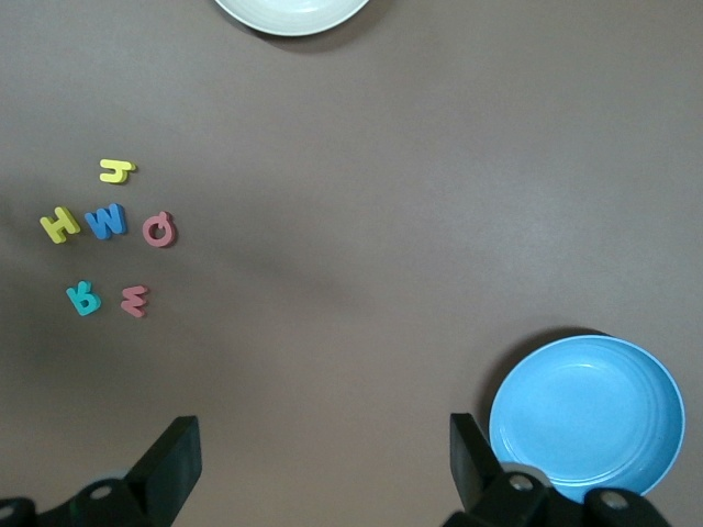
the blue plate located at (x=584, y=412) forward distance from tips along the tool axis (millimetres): 275
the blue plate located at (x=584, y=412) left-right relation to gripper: right
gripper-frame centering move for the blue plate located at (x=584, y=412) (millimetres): 263 right and 132 down
